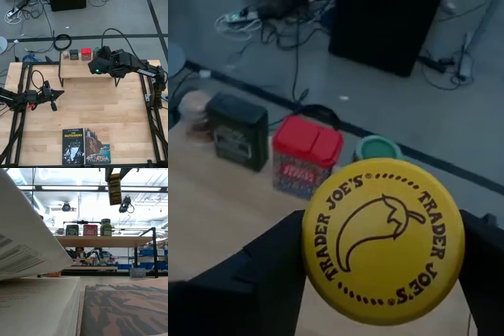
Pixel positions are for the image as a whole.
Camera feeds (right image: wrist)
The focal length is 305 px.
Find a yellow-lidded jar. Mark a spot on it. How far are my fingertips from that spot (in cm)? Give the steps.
Where the fingertips would meet: pixel (380, 221), depth ≈ 10.9 cm
Yellow-lidded jar: pixel (381, 242), depth ≈ 8.2 cm
Ahead = object depth - fingertip depth = 8.2 - 10.9 = -2.7 cm
Right of the fingertips ≈ -0.2 cm
Down from the fingertips ≈ 0.1 cm
Total distance = sqrt(ahead^2 + right^2 + down^2) = sqrt((-2.7)^2 + (-0.2)^2 + 0.1^2) = 2.7 cm
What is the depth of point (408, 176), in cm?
8.7
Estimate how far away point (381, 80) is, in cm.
206.6
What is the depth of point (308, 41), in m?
2.19
